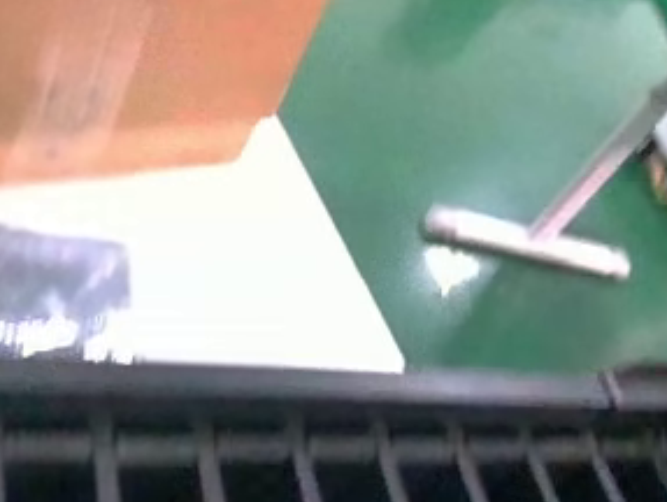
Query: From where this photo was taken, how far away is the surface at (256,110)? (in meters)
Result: Roughly 0.609 m from the viewpoint.
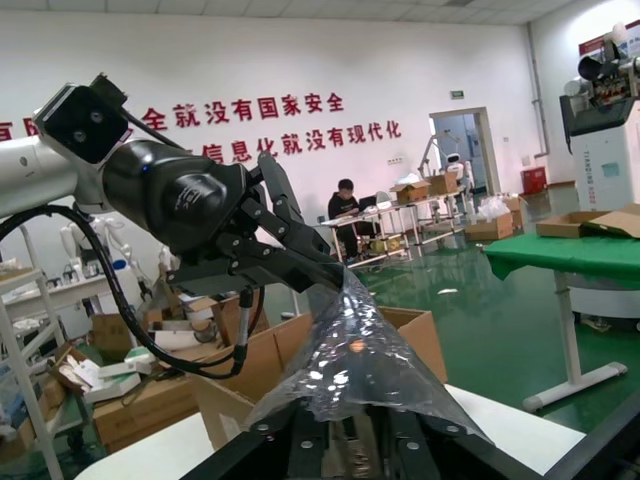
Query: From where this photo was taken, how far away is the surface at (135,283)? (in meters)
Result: Roughly 3.839 m from the viewpoint.
